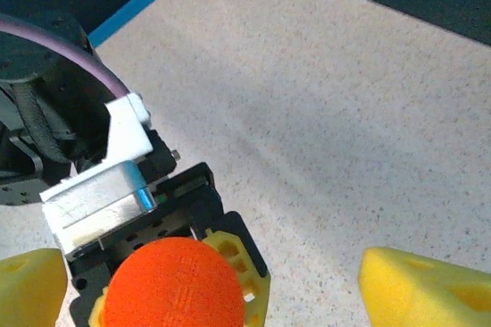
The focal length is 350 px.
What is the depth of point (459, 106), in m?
0.412
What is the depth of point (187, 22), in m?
0.674
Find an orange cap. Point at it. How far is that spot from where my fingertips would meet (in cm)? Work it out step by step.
Where the fingertips would meet: pixel (211, 265), depth ≈ 9.3 cm
Orange cap: pixel (174, 295), depth ≈ 11.8 cm
Ahead = object depth - fingertip depth = 11.8 - 9.3 = 2.5 cm
Right of the fingertips ≈ -1.2 cm
Down from the fingertips ≈ 1.9 cm
Distance = sqrt(ahead^2 + right^2 + down^2) = sqrt(2.5^2 + (-1.2)^2 + 1.9^2) = 3.4 cm
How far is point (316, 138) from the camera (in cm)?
45.3
